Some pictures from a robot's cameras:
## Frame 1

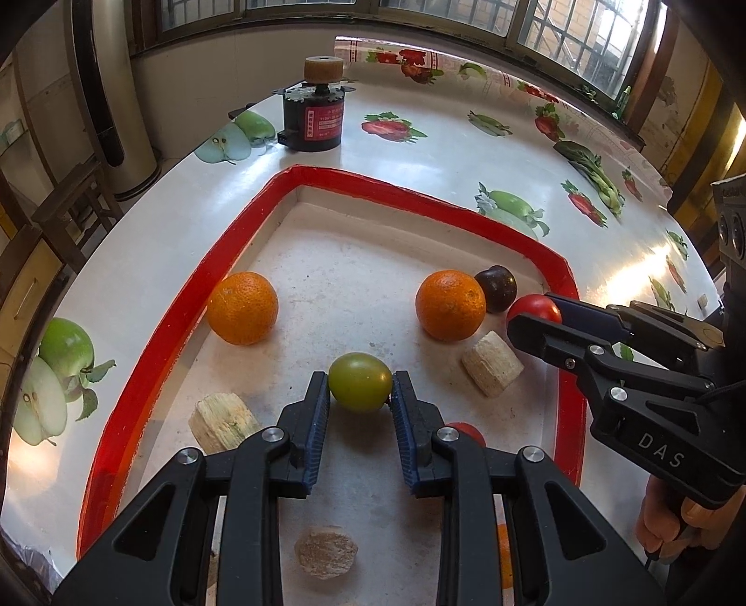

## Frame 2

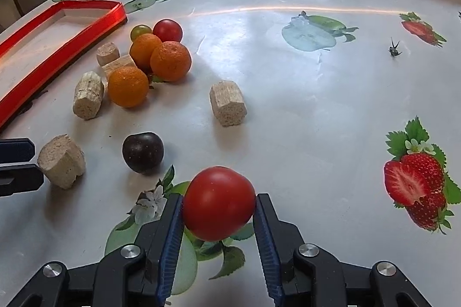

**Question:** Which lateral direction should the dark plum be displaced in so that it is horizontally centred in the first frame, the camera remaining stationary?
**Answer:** left

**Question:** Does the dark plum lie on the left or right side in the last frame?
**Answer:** left

